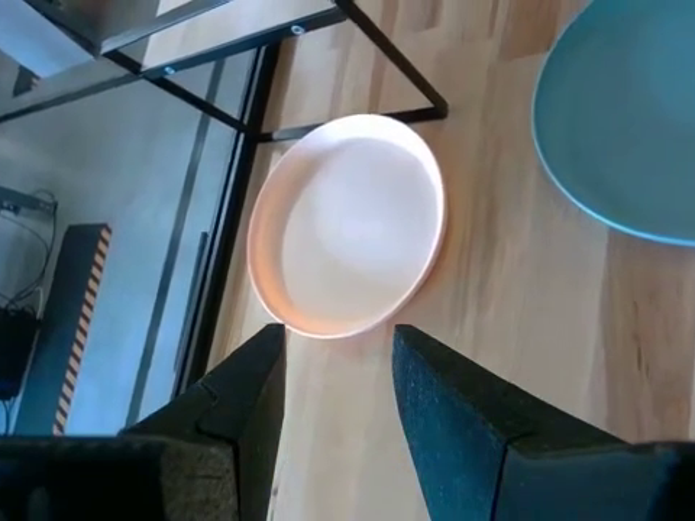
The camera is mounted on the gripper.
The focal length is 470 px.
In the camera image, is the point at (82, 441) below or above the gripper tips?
Below
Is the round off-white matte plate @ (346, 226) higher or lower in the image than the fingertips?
Higher
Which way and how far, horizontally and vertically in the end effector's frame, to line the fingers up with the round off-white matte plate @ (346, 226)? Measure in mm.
26 millimeters to the right and 50 millimeters down
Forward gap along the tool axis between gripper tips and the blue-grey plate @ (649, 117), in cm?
19.3 centimeters
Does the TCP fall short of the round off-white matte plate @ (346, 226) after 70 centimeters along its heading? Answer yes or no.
No
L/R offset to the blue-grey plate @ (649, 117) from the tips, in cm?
19.5 centimeters to the right
